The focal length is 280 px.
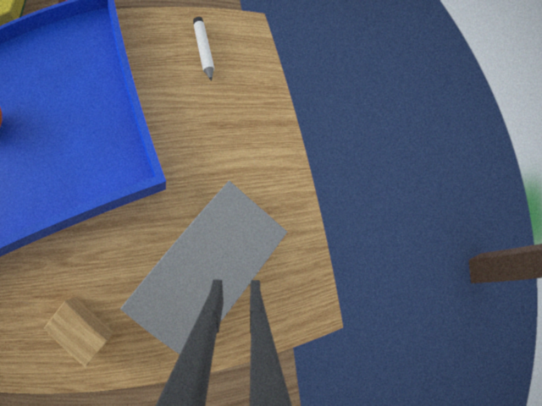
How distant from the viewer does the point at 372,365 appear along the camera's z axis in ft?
3.935

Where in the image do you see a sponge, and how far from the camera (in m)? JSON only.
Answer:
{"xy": [13, 16], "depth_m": 0.180}

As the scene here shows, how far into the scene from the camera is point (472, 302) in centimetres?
164.7

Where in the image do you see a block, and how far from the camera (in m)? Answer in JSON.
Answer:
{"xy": [78, 331], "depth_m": 0.160}

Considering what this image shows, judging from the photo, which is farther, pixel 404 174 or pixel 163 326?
pixel 404 174

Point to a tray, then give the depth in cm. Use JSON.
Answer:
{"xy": [35, 146], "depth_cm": 19.7}

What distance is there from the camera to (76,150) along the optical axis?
21.4 centimetres

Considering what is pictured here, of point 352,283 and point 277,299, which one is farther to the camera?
point 352,283

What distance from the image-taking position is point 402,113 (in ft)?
5.628

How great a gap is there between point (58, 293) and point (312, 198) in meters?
0.276

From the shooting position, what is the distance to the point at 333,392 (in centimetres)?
109.1

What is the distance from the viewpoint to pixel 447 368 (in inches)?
55.93

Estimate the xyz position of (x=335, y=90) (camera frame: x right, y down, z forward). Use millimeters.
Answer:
(384, -658, 1501)

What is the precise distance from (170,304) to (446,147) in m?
2.301

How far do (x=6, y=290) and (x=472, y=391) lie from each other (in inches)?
112.16

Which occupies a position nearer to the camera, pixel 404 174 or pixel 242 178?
pixel 242 178

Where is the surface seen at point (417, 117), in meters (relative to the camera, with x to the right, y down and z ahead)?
(1.086, -0.627, 1.782)

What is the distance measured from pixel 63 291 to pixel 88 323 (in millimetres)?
51

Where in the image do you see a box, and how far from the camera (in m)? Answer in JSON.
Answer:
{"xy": [201, 259], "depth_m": 0.206}

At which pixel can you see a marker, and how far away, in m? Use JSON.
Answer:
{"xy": [203, 47], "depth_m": 0.280}

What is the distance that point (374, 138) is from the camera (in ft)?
5.022

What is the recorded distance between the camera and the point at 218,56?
299 millimetres
